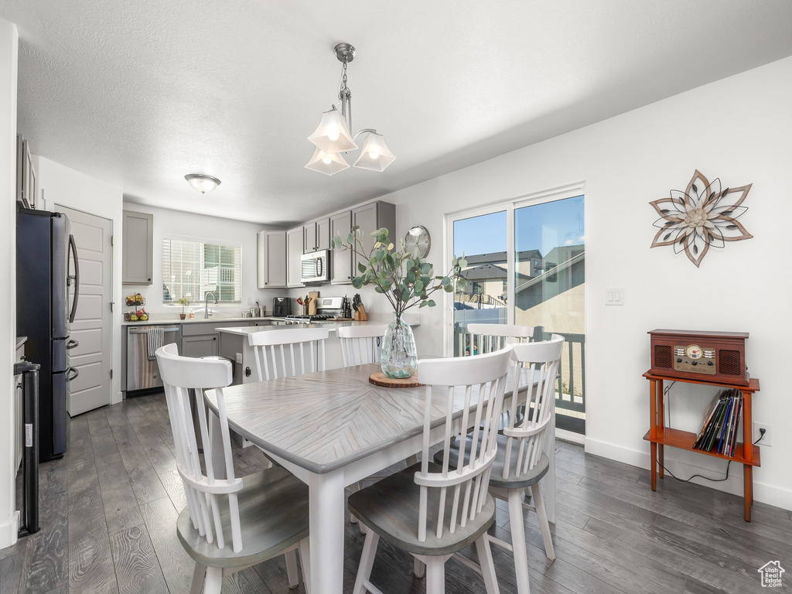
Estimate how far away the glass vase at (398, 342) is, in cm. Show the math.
Edge pixels: (401, 316), (395, 378)
Real size ~ 29.3 cm
Apparent size = sqrt((401 - 395)**2 + (378 - 316)**2) = 62 px
Focal length ~ 360 px
Depth = focal length * real size / apparent size = 360 * 29.3 / 62 = 170.1 cm
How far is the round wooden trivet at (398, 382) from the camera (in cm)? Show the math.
Edge pixels: (368, 380), (417, 379)
Real size ~ 21.8 cm
Apparent size = sqrt((417 - 368)**2 + (380 - 379)**2) = 49 px
Depth = focal length * real size / apparent size = 360 * 21.8 / 49 = 160.2 cm
